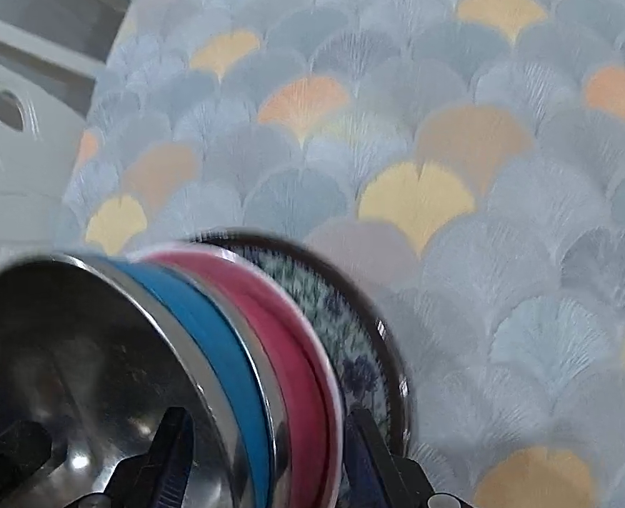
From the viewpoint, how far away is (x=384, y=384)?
6.64 inches

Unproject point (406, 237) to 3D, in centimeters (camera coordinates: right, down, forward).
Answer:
(4.5, -0.8, 20.8)

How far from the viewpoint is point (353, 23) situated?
260mm

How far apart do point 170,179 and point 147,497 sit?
0.743 ft

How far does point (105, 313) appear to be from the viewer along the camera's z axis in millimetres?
130

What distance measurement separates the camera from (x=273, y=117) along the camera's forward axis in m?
0.257

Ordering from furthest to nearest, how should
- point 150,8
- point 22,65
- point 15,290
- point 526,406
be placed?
point 22,65 > point 150,8 > point 526,406 > point 15,290

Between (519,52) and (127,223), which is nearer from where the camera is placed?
(519,52)

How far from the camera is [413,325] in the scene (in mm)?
195

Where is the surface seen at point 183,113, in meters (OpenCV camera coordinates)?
(-0.086, -0.099, 0.284)

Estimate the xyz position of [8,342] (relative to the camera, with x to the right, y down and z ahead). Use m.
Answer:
(-0.101, 0.027, 0.118)

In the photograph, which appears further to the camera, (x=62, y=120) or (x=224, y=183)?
(x=62, y=120)

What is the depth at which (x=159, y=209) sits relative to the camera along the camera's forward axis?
0.867ft

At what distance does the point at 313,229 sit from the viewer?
225 mm

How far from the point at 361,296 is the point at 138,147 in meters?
0.201

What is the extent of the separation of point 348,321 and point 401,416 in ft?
0.147

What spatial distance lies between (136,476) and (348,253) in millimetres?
154

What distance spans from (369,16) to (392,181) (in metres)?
0.126

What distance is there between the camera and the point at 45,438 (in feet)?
0.405

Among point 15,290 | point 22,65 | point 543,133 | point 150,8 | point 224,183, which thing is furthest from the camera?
point 22,65

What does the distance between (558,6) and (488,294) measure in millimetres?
196

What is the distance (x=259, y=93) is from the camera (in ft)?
0.876
